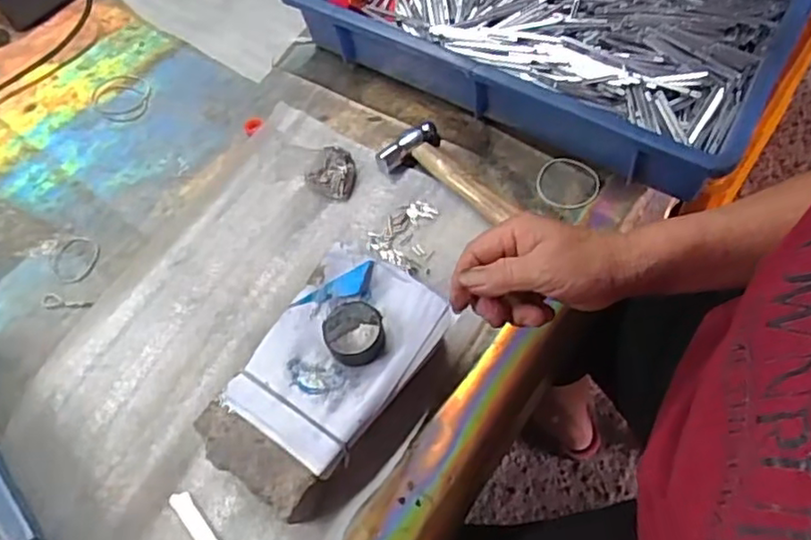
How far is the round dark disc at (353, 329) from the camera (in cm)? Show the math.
Edge pixels: (355, 299), (354, 367)
Real span ≈ 4.6 cm
Span in pixels = √((355 − 354)² + (367 − 299)²) = 68 px
Focal length ≈ 660 px
Depth = focal length × real span ÷ span in pixels = 660 × 4.6 ÷ 68 = 44.6 cm
